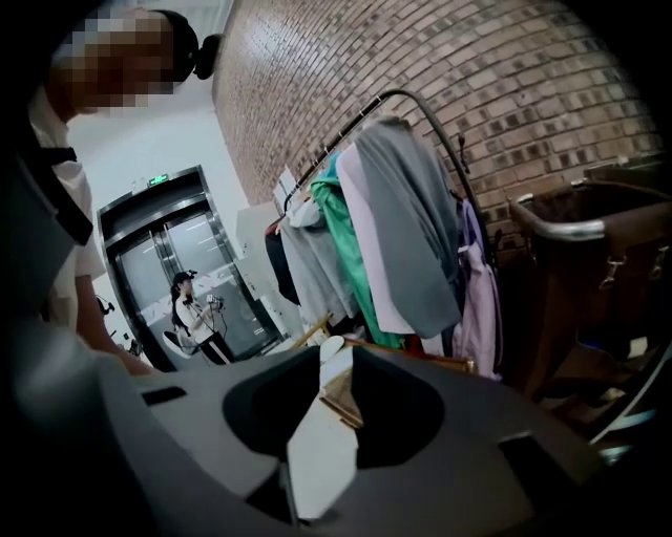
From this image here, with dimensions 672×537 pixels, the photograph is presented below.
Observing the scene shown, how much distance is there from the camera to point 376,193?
295 mm

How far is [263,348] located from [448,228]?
296.5 centimetres

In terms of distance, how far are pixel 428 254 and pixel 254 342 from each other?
2.88m

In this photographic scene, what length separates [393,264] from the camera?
0.32 metres

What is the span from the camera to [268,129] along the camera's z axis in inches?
43.00

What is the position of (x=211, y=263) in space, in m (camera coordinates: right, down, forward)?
(-1.894, -0.059, 2.058)

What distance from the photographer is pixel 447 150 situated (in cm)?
31.2

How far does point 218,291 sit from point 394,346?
100.46 inches

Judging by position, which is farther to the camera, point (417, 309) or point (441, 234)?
point (441, 234)

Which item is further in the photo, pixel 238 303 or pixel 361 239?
pixel 238 303

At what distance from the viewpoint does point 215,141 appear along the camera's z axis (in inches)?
75.41

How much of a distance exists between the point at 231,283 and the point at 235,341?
3.131ft

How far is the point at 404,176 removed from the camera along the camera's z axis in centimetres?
33.6

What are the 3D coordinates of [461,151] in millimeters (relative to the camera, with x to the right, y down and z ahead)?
(326, -302, 291)

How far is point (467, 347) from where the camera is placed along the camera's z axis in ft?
1.19

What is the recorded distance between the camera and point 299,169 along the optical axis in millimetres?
1066

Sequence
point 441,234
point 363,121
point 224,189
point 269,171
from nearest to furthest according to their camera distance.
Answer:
point 441,234 < point 363,121 < point 269,171 < point 224,189
